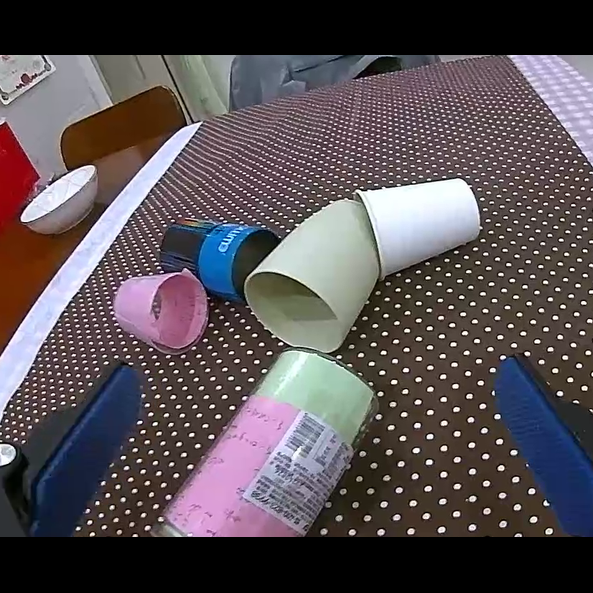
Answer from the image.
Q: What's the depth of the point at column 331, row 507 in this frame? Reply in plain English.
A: As far as I can tell, the point at column 331, row 507 is 239 mm from the camera.
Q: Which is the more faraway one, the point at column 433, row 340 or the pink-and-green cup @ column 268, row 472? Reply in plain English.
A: Of the point at column 433, row 340 and the pink-and-green cup @ column 268, row 472, the one farther from the camera is the point at column 433, row 340.
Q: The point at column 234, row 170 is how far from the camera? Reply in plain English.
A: The camera sees the point at column 234, row 170 at a depth of 607 mm.
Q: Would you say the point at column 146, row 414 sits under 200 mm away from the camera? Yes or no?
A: no
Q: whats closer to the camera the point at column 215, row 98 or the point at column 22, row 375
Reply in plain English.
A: In the comparison between the point at column 215, row 98 and the point at column 22, row 375, the closer to the camera is the point at column 22, row 375.
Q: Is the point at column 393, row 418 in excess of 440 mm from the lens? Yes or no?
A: no
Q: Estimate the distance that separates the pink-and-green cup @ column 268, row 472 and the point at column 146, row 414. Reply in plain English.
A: As the crow flies, the pink-and-green cup @ column 268, row 472 to the point at column 146, row 414 is 172 mm.
